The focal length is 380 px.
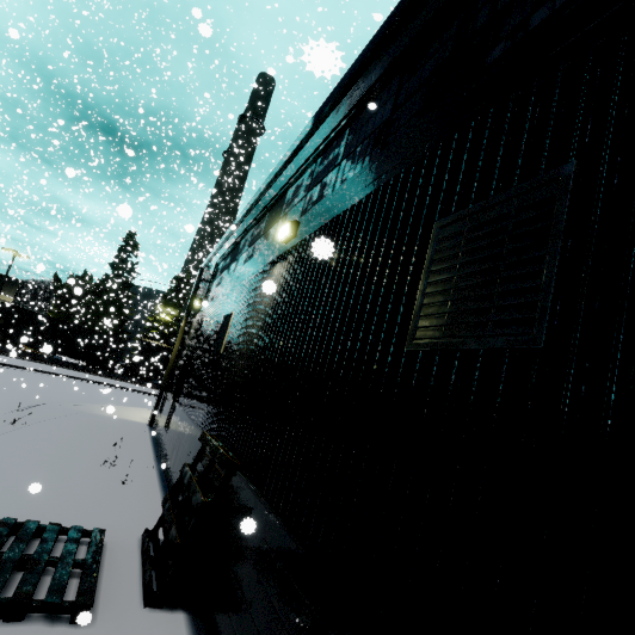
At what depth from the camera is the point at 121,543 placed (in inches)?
220

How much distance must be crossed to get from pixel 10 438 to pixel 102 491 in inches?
147

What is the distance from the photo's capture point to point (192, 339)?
13.7 metres

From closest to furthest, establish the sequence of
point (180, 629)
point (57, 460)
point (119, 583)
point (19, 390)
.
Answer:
point (180, 629) → point (119, 583) → point (57, 460) → point (19, 390)

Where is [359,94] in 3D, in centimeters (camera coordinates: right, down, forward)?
(60, -321, 575)

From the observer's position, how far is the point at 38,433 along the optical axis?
10.3m

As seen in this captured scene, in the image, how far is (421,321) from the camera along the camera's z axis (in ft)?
8.89

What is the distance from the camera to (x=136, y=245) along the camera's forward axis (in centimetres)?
5282

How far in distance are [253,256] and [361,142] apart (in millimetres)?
4702

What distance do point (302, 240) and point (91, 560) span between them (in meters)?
5.19

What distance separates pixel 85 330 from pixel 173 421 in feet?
117

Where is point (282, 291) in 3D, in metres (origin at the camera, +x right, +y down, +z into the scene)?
(-0.55, -0.40, 5.92)

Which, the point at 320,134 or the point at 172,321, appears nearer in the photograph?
the point at 320,134

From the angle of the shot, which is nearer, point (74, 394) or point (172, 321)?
point (74, 394)

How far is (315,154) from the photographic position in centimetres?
709

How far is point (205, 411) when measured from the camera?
312 inches

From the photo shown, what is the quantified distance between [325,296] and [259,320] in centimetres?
241

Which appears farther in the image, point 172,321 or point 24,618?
point 172,321

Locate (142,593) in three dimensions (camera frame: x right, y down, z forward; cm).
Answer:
(-220, 347, 451)

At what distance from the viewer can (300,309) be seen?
16.3 feet

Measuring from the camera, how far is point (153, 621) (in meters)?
4.09

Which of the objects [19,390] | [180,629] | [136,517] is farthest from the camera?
[19,390]

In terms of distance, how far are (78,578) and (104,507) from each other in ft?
8.16
